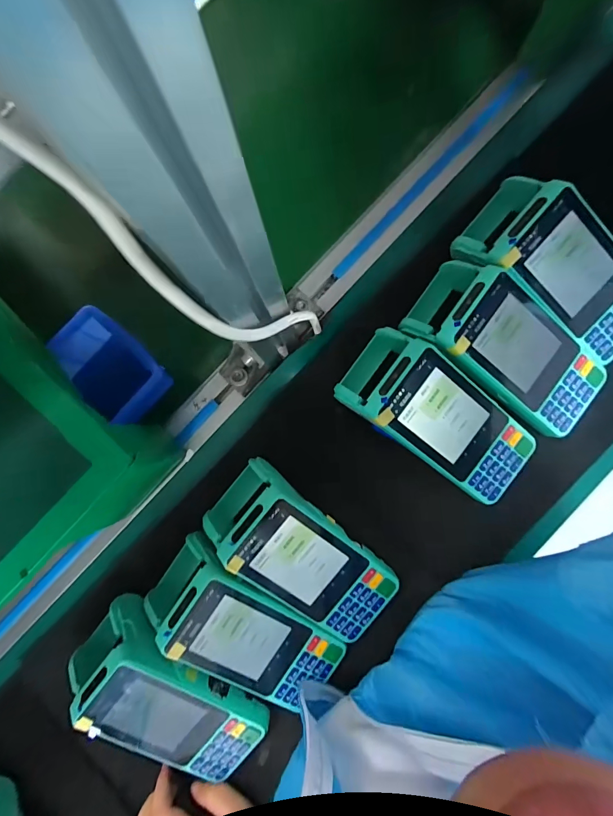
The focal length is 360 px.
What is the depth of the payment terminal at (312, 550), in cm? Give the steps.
Edges: (223, 495), (372, 624)
Physical size ≈ 17.1 cm
Apparent size = √((372 - 223)² + (624 - 495)²) = 197 px
Depth = focal length × physical size / apparent size = 360 × 17.1 / 197 = 31.2 cm
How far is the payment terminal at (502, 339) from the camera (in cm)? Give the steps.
Edges: (429, 283), (591, 404)
Physical size ≈ 16.9 cm
Apparent size = √((591 - 429)² + (404 - 283)²) = 202 px
Depth = focal length × physical size / apparent size = 360 × 16.9 / 202 = 30.1 cm
